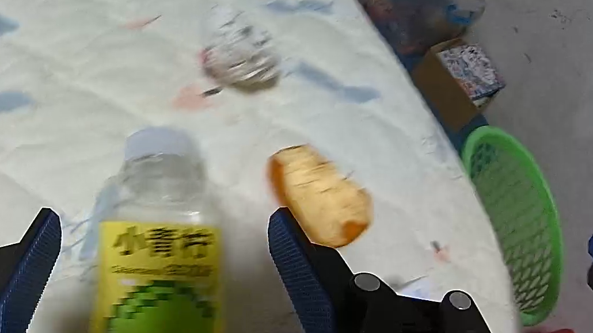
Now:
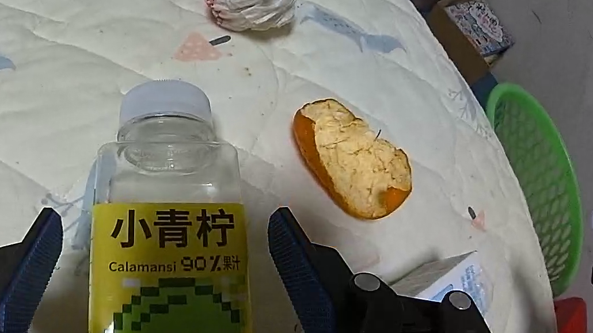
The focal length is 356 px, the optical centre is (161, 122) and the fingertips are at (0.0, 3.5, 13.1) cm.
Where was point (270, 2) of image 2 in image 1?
[255, 61]
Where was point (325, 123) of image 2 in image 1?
[297, 166]
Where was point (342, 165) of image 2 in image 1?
[311, 201]
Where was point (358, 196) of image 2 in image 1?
[323, 228]
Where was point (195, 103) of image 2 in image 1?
[186, 146]
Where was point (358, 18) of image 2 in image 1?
[340, 71]
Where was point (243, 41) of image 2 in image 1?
[232, 93]
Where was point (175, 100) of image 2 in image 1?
[170, 144]
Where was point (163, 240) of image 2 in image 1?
[154, 251]
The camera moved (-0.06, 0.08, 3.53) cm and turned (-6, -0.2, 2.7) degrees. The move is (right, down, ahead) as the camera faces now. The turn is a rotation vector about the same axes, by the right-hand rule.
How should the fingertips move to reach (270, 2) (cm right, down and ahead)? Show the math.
Match in image 1: (255, 61)
Lens distortion: too large to triangulate
Depth ≈ 18.5 cm
Right of the camera ≈ 6.1 cm
Down from the camera ≈ -6.7 cm
Offset = (right, down, depth) − fingertips = (6.1, -6.7, 18.5) − (0.0, 3.5, 13.1) = (6.1, -10.2, 5.4) cm
If I closed now, would that point be between the fingertips? no
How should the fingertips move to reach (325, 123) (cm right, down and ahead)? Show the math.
Match in image 1: (297, 166)
Lens distortion: too large to triangulate
Depth ≈ 16.4 cm
Right of the camera ≈ 8.2 cm
Down from the camera ≈ 0.1 cm
Offset = (right, down, depth) − fingertips = (8.2, 0.1, 16.4) − (0.0, 3.5, 13.1) = (8.2, -3.4, 3.3) cm
If I closed now, would that point be between the fingertips? no
